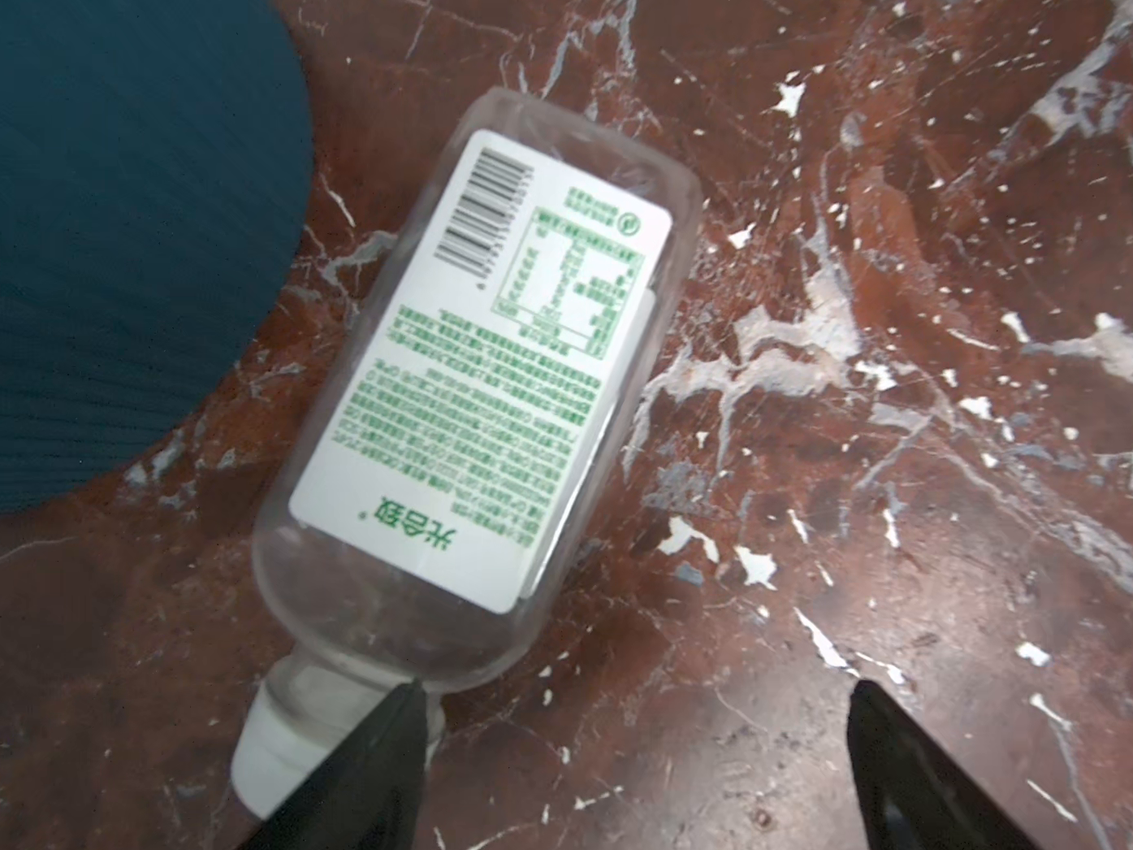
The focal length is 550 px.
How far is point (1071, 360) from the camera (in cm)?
17.1
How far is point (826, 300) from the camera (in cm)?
17.1
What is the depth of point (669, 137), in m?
0.18
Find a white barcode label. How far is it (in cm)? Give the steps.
Pixel: (451, 456)
Opposite edges: (399, 568), (583, 172)
Span in the image = sqrt((583 - 399)^2 + (568 - 172)^2) = 437 px
True span: about 9.3 cm
Depth = focal length * true span / span in the image = 550 * 9.3 / 437 = 11.7 cm
